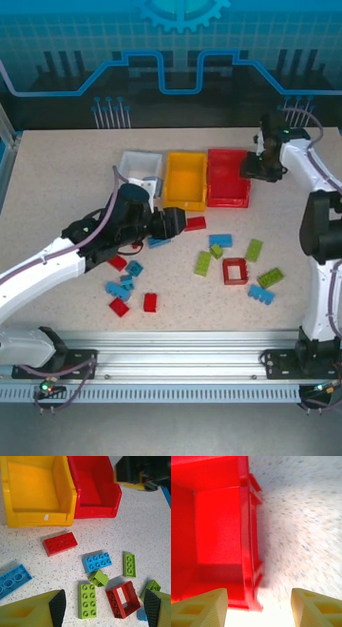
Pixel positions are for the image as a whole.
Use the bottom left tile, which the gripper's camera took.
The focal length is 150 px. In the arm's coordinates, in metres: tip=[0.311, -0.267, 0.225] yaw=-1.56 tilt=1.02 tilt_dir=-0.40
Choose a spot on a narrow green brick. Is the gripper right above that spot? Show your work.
Narrow green brick: at (129, 564)
Going straight down, the gripper lands at: (42, 604)
Gap right in the picture ≈ 0.203 m
Gap up in the picture ≈ 0.104 m
Picture right, in the arm's axes = (cos(yaw), sin(yaw)) = (cos(-1.56), sin(-1.56)) = (0.011, -1.000)
Picture up, in the arm's axes = (-sin(yaw), cos(yaw)) = (1.000, 0.011)
Move = gap right × picture right + gap up × picture up = 0.203 × (0.011, -1.000) + 0.104 × (1.000, 0.011) = (0.106, -0.202) m
New position = tip + move = (0.311, -0.267) + (0.106, -0.202) = (0.417, -0.469) m
Length of the move = √(0.106² + (-0.202)²) = 0.228 m
Lined up (within 0.02 m)? 0.228 ≥ 0.02, so no
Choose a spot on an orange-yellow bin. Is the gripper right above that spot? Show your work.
Orange-yellow bin: at (40, 519)
Going straight down, the gripper lands at: (42, 604)
Gap right in the picture ≈ -0.035 m
Gap up in the picture ≈ 0.148 m
Picture right, in the arm's axes = (cos(yaw), sin(yaw)) = (cos(-1.56), sin(-1.56)) = (0.011, -1.000)
Picture up, in the arm's axes = (-sin(yaw), cos(yaw)) = (1.000, 0.011)
Move = gap right × picture right + gap up × picture up = -0.035 × (0.011, -1.000) + 0.148 × (1.000, 0.011) = (0.148, 0.037) m
New position = tip + move = (0.311, -0.267) + (0.148, 0.037) = (0.459, -0.230) m
Length of the move = √(0.148² + 0.037²) = 0.153 m
Lined up (within 0.02 m)? 0.153 ≥ 0.02, so no
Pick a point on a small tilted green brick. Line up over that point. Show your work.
Small tilted green brick: at (98, 578)
Going straight down, the gripper lands at: (42, 604)
Gap right in the picture ≈ 0.097 m
Gap up in the picture ≈ 0.054 m
Picture right, in the arm's axes = (cos(yaw), sin(yaw)) = (cos(-1.56), sin(-1.56)) = (0.011, -1.000)
Picture up, in the arm's axes = (-sin(yaw), cos(yaw)) = (1.000, 0.011)
Move = gap right × picture right + gap up × picture up = 0.097 × (0.011, -1.000) + 0.054 × (1.000, 0.011) = (0.055, -0.096) m
New position = tip + move = (0.311, -0.267) + (0.055, -0.096) = (0.366, -0.363) m
Length of the move = √(0.055² + (-0.096)²) = 0.111 m
Lined up already (within 0.02 m)? 0.111 ≥ 0.02, so no
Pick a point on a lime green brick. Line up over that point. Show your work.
Lime green brick: at (87, 601)
Going straight down, the gripper lands at: (42, 604)
Gap right in the picture ≈ 0.079 m
Gap up in the picture ≈ 0.008 m
Picture right, in the arm's axes = (cos(yaw), sin(yaw)) = (cos(-1.56), sin(-1.56)) = (0.011, -1.000)
Picture up, in the arm's axes = (-sin(yaw), cos(yaw)) = (1.000, 0.011)
Move = gap right × picture right + gap up × picture up = 0.079 × (0.011, -1.000) + 0.008 × (1.000, 0.011) = (0.009, -0.079) m
New position = tip + move = (0.311, -0.267) + (0.009, -0.079) = (0.320, -0.346) m
Length of the move = √(0.009² + (-0.079)²) = 0.080 m
Lined up already (within 0.02 m)? 0.080 ≥ 0.02, so no
